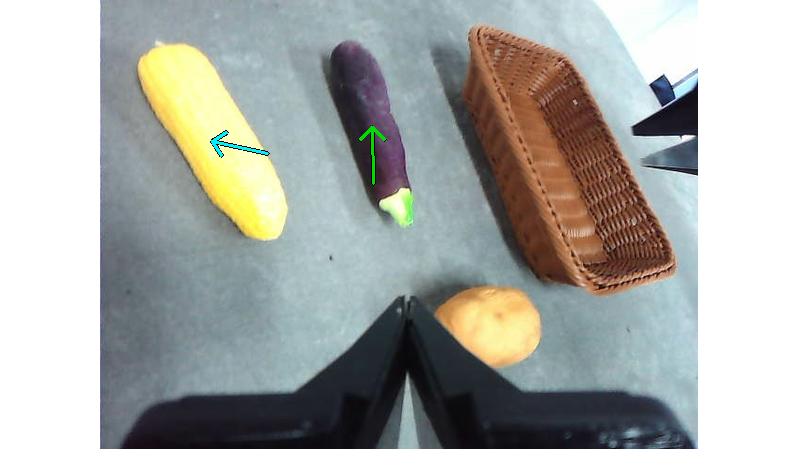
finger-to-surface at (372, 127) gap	22 centimeters
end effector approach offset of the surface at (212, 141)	13 centimeters
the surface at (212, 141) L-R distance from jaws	11 centimeters to the left
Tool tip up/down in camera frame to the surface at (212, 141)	up
